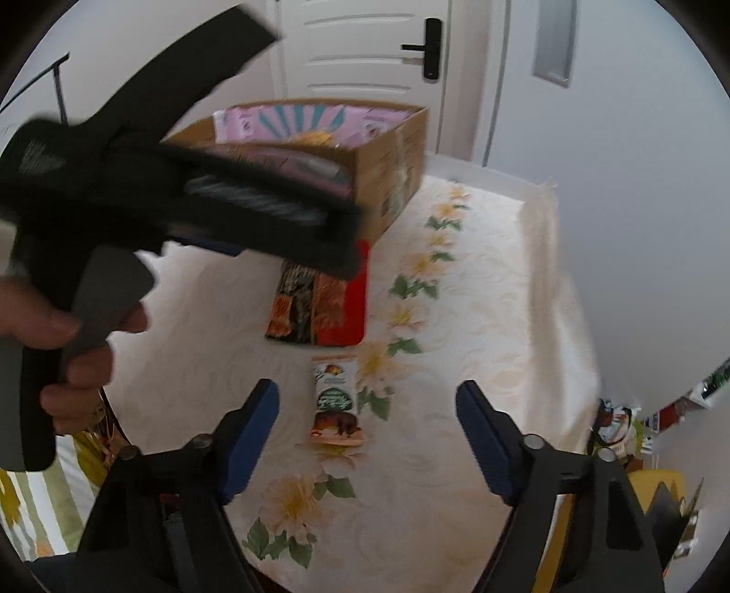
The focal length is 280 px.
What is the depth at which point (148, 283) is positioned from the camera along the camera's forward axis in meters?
0.08

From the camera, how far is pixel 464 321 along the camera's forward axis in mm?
193

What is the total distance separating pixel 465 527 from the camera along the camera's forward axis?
109 millimetres

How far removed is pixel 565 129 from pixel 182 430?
459 millimetres

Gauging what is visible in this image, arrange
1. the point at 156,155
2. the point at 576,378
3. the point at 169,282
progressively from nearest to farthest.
the point at 156,155 → the point at 576,378 → the point at 169,282

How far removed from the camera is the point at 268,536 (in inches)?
4.15

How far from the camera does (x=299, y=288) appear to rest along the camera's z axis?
0.19 meters

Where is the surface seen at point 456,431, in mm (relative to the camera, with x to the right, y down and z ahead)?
(52, 69, 145)

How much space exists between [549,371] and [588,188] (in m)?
0.28

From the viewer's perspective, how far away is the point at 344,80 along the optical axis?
882 millimetres

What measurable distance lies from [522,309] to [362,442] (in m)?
0.16

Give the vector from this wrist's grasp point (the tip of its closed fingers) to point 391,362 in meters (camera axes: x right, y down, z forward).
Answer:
(0.015, -0.005, 0.044)

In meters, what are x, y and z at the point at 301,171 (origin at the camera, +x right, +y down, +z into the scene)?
(-0.042, -0.092, 0.165)

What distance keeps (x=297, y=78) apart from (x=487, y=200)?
1219mm

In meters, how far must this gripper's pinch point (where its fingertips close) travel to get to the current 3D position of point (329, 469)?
0.05

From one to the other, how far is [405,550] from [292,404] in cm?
10.6

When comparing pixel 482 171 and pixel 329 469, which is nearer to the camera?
pixel 329 469

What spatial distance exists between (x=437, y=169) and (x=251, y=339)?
285mm

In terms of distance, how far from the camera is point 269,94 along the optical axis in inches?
38.57

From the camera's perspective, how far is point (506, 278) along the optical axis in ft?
0.72

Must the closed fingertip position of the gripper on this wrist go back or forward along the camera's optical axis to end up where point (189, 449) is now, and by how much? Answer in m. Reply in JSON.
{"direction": "back", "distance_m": 0.064}

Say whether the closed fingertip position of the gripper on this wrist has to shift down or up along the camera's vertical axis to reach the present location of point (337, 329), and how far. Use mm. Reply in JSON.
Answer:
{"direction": "up", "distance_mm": 26}

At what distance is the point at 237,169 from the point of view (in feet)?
0.20

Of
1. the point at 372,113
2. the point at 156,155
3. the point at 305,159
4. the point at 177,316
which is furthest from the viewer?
the point at 372,113

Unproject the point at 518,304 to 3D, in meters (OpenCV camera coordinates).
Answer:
(0.123, -0.006, 0.202)

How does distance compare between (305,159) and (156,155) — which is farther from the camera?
(305,159)

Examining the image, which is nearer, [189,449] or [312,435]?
[189,449]
